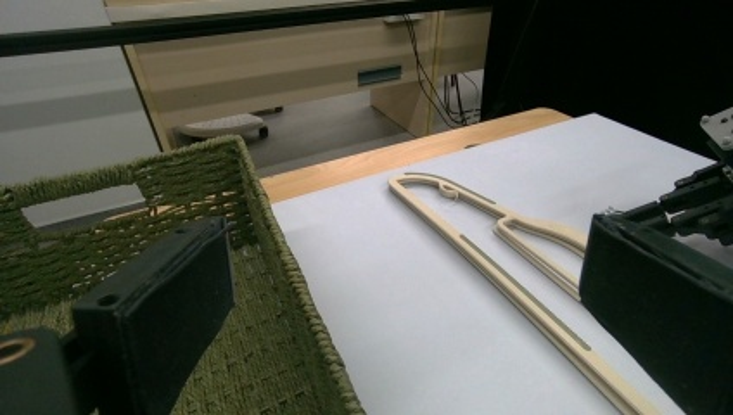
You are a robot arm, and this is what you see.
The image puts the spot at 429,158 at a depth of 58 cm.
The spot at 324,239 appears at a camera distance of 41 cm.
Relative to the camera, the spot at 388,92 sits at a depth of 206 cm.
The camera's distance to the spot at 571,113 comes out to 134 cm.
